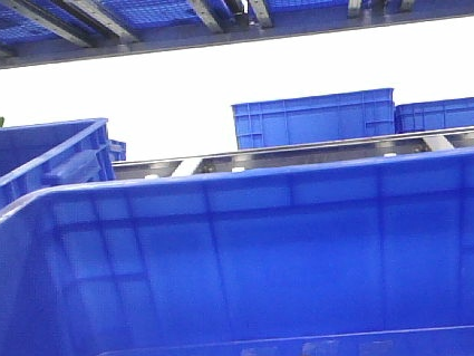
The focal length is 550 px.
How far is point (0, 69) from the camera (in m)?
2.12
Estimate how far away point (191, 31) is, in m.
2.06
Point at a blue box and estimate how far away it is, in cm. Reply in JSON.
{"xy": [467, 285], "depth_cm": 46.7}
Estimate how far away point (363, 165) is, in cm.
42.8
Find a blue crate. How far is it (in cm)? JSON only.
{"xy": [361, 114], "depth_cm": 147.4}
